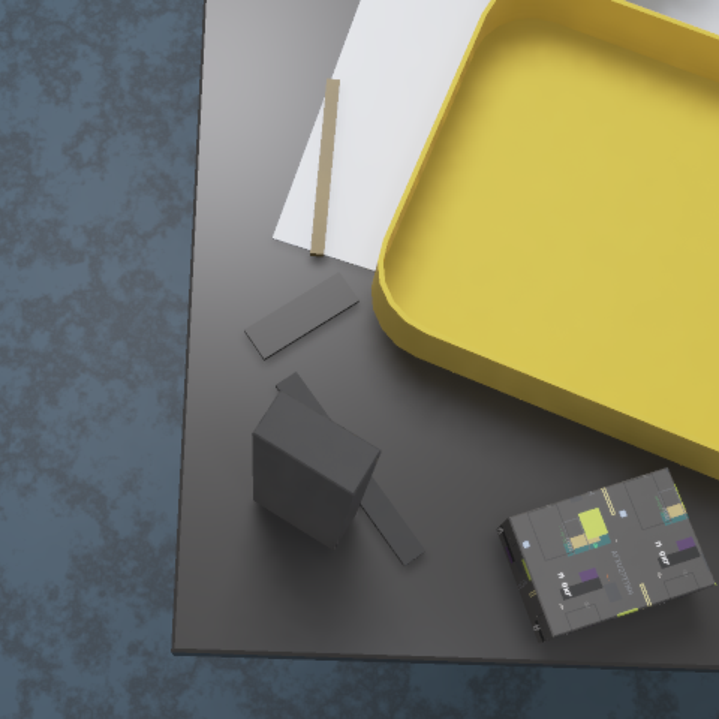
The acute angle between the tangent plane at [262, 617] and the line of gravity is 90°.
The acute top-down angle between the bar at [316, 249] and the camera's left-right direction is 86°.
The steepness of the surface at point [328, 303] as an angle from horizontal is 0°.
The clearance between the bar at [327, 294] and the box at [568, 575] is 15 centimeters.
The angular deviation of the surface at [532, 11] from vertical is 1°.
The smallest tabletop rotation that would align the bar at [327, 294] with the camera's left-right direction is 34°.
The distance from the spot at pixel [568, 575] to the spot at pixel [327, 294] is 21 centimeters.
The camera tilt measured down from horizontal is 72°.
